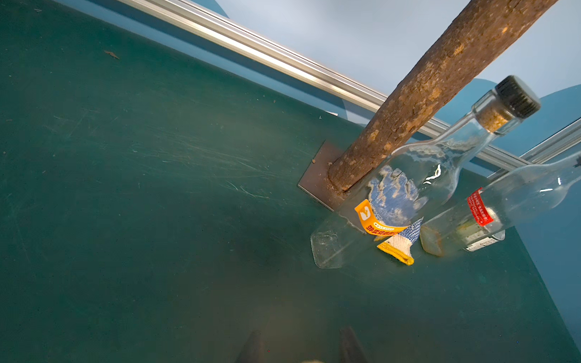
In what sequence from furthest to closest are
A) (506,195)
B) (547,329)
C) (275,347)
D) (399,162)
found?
(547,329) > (506,195) > (275,347) > (399,162)

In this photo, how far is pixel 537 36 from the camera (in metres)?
0.44

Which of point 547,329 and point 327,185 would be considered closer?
point 327,185

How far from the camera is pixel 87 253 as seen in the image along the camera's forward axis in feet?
0.80

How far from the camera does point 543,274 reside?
21.24 inches

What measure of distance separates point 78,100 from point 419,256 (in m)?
0.56

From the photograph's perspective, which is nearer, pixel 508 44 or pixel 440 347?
pixel 508 44

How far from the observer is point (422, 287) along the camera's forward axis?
1.233ft

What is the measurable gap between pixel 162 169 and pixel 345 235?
0.25 m

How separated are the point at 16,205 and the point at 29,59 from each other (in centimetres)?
20.4

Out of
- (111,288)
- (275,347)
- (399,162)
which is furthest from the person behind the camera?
(275,347)

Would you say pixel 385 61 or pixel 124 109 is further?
pixel 385 61

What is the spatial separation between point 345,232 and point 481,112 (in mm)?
160

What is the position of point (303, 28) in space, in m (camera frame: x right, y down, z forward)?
(0.024, -0.257, 0.450)

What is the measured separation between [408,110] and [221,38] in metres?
0.31

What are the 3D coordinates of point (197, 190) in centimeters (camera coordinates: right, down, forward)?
(-12.3, 1.2, 32.1)

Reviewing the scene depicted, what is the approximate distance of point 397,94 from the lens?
0.28m

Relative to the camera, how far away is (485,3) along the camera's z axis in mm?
208

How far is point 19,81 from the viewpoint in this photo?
313 mm

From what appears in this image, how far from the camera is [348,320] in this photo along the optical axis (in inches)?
11.91

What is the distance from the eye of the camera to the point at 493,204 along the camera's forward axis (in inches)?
13.05

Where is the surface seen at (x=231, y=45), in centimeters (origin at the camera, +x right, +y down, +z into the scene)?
(-9.7, -20.9, 41.3)

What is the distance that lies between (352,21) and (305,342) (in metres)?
0.48
